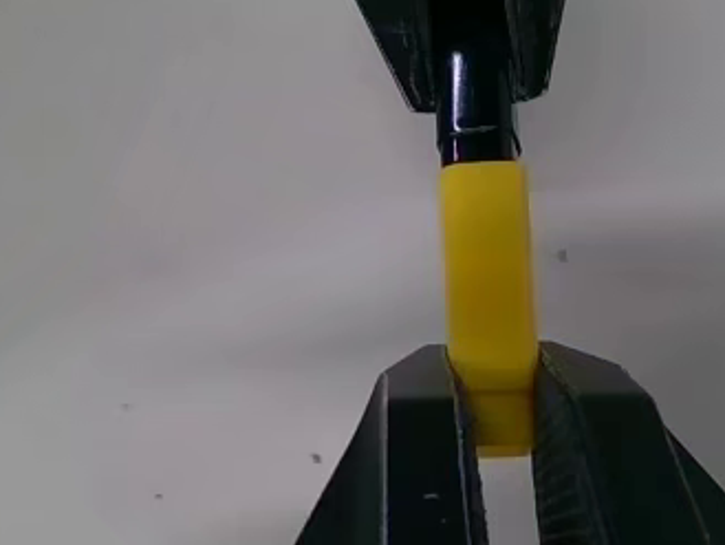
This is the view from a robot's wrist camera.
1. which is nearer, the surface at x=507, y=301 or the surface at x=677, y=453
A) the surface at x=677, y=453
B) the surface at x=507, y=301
A)
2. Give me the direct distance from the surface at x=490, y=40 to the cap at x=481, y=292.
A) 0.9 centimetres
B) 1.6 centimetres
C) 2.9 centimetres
C)
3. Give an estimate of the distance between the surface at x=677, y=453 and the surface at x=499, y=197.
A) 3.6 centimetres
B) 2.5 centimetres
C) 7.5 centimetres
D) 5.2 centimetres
A)
